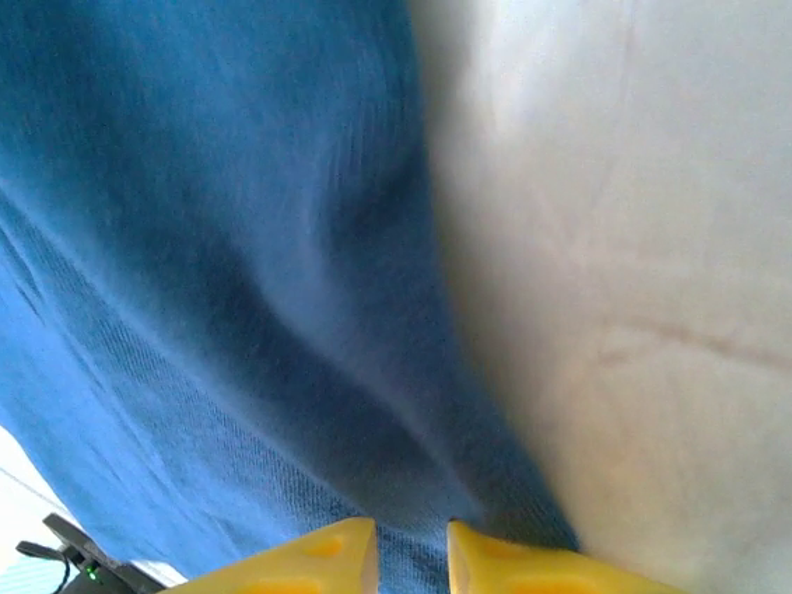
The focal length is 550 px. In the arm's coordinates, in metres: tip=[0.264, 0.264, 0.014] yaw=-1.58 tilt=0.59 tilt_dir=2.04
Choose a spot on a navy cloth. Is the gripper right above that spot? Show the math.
Navy cloth: at (210, 339)
Where the gripper would land: (415, 543)
Error right in the picture ≈ -0.033 m
Error up in the picture ≈ 0.034 m
Picture right, in the arm's axes = (cos(yaw), sin(yaw)) = (cos(-1.58), sin(-1.58)) = (-0.009, -1.000)
Picture up, in the arm's axes = (-sin(yaw), cos(yaw)) = (1.000, -0.009)
Move = error right × picture right + error up × picture up = -0.033 × (-0.009, -1.000) + 0.034 × (1.000, -0.009) = (0.034, 0.033) m
New position = tip + move = (0.264, 0.264) + (0.034, 0.033) = (0.298, 0.297) m
Distance to move = √(0.034² + 0.033²) = 0.047 m
Lined up (within 0.02 m)? 0.047 ≥ 0.02, so no
